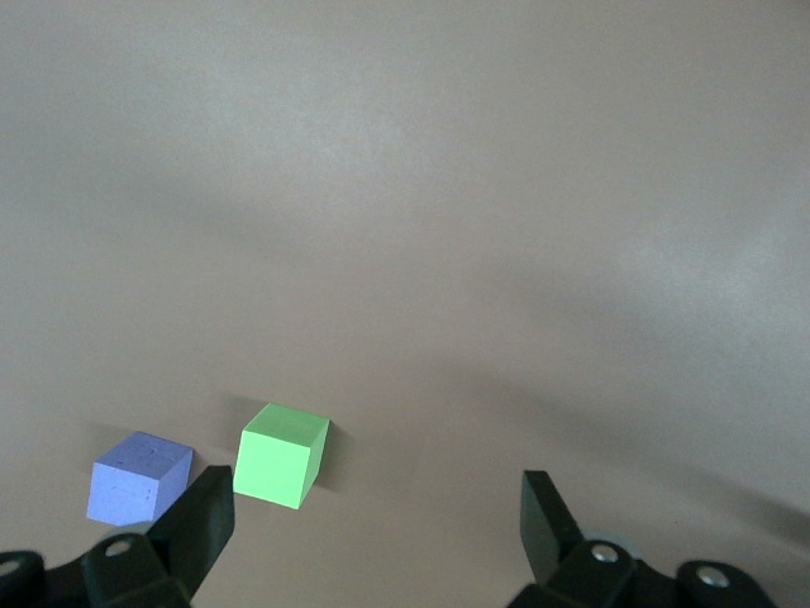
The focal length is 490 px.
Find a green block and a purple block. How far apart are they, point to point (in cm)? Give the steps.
Green block: at (282, 442), depth ≈ 40.8 cm
Purple block: at (139, 478), depth ≈ 43.1 cm
Offset in the image plane ≈ 13.9 cm
Depth offset = 43.1 - 40.8 = 2.3 cm
Total distance = √(offset in the image plane² + depth offset²) = √(13.9² + 2.3²) = 14.1 cm
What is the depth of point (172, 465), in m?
0.455
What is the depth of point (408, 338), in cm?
44.0
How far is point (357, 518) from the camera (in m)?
0.482
